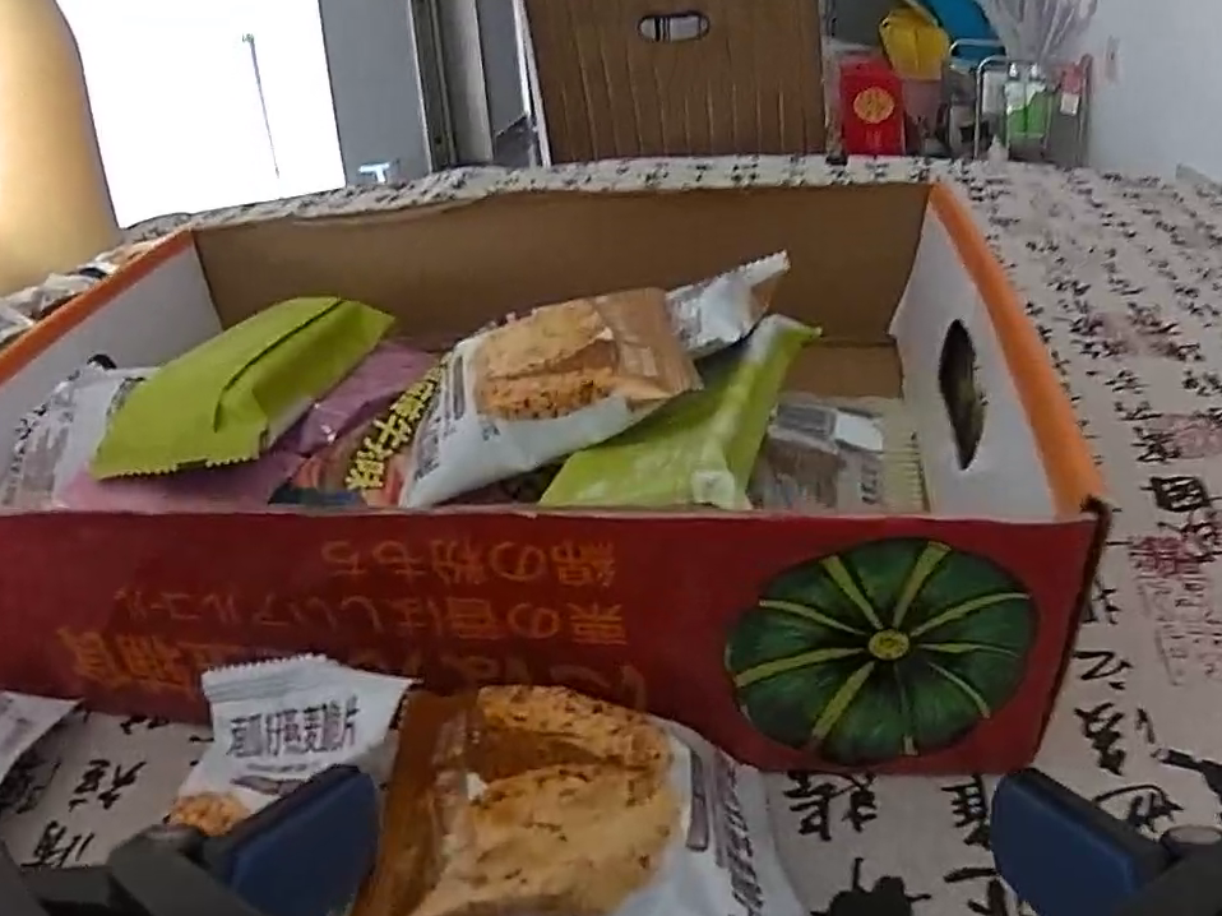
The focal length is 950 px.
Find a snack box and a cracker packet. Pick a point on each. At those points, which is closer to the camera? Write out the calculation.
Snack box: at (907, 646), depth ≈ 17.5 cm
Cracker packet: at (538, 387), depth ≈ 22.1 cm
Depths: 17.5 < 22.1
Closer to the camera: snack box
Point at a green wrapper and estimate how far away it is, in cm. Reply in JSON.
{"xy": [694, 450], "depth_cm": 19.9}
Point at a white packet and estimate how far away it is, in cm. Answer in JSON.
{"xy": [716, 311], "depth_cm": 24.7}
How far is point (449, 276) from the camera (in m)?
0.373
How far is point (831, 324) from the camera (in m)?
0.371
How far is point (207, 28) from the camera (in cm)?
227.8
